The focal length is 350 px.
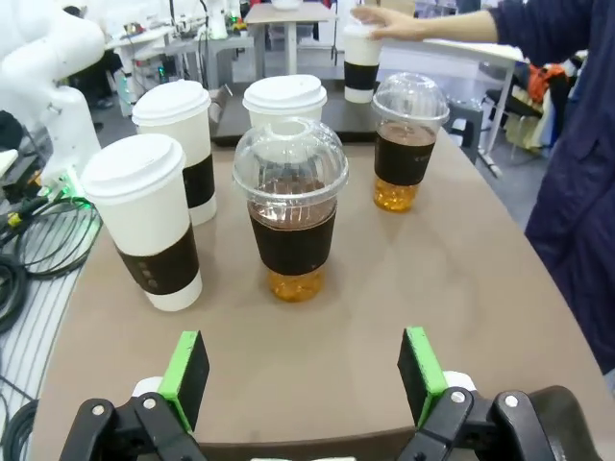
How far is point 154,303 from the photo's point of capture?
1.091 feet

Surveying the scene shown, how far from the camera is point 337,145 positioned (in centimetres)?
24.9

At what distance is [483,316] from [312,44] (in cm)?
468.9

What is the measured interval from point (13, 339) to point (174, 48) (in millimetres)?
2183

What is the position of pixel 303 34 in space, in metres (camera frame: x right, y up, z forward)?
(-0.066, 2.763, 4.116)

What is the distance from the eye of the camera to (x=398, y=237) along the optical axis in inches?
16.58

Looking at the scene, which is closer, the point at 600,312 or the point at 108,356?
the point at 108,356

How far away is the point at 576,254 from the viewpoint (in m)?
0.388

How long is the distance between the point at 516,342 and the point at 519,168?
8.198 feet

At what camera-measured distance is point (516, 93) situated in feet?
7.813

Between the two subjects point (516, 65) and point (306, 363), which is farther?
point (516, 65)

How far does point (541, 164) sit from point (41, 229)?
3110mm

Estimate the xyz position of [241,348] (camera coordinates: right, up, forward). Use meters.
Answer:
(-0.062, -0.100, 0.309)

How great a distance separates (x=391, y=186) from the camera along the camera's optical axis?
42.6 centimetres

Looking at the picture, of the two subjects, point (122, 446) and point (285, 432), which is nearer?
point (122, 446)

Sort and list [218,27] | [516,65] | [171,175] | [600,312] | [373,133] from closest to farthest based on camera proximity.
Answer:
[171,175]
[600,312]
[373,133]
[218,27]
[516,65]

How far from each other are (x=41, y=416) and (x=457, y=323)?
0.431 meters

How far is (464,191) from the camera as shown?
0.499m

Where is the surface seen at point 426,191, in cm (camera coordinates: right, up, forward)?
(17.6, 7.2, 49.5)

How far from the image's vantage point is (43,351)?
0.425 m

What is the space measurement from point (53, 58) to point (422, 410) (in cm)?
79.4

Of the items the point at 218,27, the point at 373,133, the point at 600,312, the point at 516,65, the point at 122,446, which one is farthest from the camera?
the point at 516,65

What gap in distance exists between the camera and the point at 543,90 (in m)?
2.109
